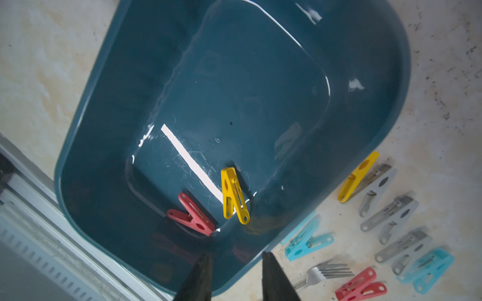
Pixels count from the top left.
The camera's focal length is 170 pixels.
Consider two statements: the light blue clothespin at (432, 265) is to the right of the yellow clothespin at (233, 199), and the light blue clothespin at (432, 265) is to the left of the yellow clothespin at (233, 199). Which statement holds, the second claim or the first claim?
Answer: the first claim
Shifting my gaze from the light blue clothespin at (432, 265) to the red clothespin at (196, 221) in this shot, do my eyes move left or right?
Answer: left
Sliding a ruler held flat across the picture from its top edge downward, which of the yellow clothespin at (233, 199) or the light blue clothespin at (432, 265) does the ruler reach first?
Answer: the yellow clothespin
